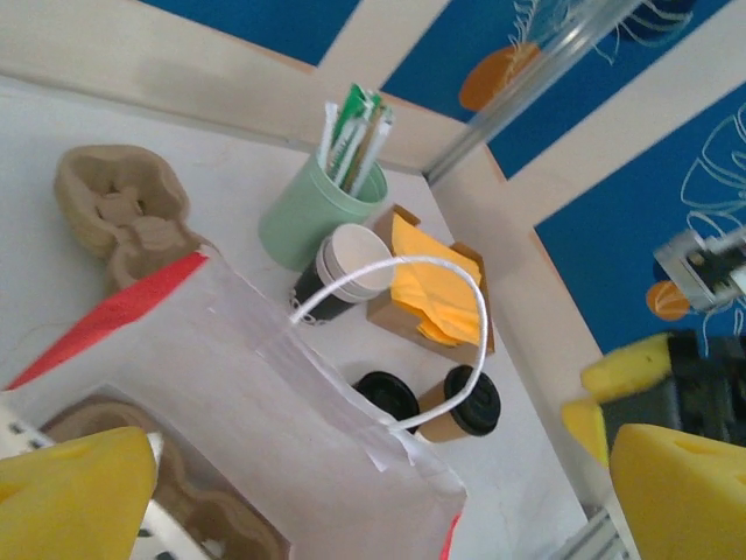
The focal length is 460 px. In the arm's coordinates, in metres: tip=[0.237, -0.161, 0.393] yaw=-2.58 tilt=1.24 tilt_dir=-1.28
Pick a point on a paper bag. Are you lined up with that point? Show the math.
Paper bag: at (190, 343)
Going straight down, the gripper lands at: (178, 548)
Offset right in the picture ≈ -0.003 m
Offset up in the picture ≈ 0.129 m
Picture right, in the arm's axes = (cos(yaw), sin(yaw)) = (cos(-2.58), sin(-2.58)) = (-0.846, -0.533)
Picture up, in the arm's axes = (-sin(yaw), cos(yaw)) = (0.533, -0.846)
Move = offset right × picture right + offset up × picture up = -0.003 × (-0.846, -0.533) + 0.129 × (0.533, -0.846) = (0.071, -0.108) m
New position = tip + move = (0.237, -0.161) + (0.071, -0.108) = (0.308, -0.269) m
Length of the move = √(0.071² + (-0.108)²) = 0.129 m
Lined up (within 0.02 m)? 0.129 ≥ 0.02, so no
